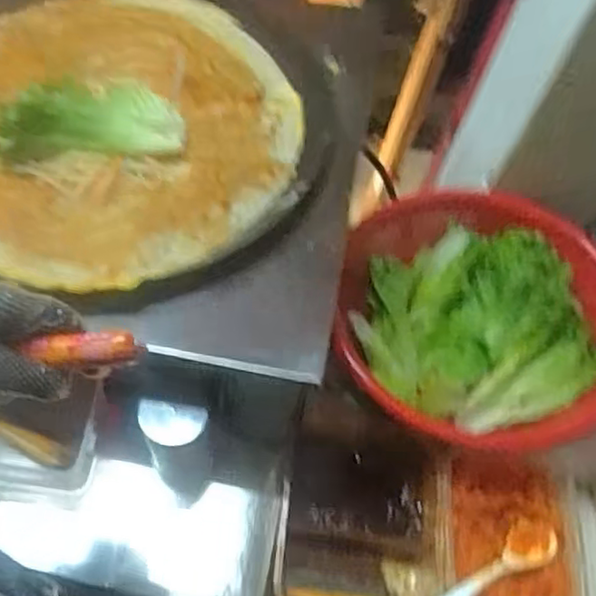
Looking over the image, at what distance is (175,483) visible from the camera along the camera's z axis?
63.4 cm

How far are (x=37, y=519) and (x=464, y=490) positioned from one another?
0.422 meters

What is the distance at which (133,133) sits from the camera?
58.6 cm

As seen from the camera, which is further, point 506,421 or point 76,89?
point 506,421

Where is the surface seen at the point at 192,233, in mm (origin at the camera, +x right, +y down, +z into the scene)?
(-92, -51, 548)

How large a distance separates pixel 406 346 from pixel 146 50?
1.347 feet

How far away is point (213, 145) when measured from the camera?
607 millimetres

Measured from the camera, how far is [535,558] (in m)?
0.621

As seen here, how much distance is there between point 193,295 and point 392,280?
26.8cm

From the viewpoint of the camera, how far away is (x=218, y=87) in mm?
664

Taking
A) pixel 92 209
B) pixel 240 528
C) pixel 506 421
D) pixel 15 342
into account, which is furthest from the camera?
pixel 506 421

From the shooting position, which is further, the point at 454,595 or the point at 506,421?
the point at 506,421

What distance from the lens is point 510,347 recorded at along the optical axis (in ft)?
2.317

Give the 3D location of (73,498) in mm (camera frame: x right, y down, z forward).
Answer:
(-230, 204, 621)

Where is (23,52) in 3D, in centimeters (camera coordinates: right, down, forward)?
(-27.7, -24.2, 64.5)

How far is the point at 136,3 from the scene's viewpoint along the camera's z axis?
703mm

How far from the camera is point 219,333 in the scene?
0.541 m

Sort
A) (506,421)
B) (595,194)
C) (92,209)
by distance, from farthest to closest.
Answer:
(595,194) > (506,421) > (92,209)

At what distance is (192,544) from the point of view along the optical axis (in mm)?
615

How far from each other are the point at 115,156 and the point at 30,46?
17.7cm

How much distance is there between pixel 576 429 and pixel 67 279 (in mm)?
476

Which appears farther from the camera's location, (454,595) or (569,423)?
(569,423)

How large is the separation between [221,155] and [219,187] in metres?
0.035
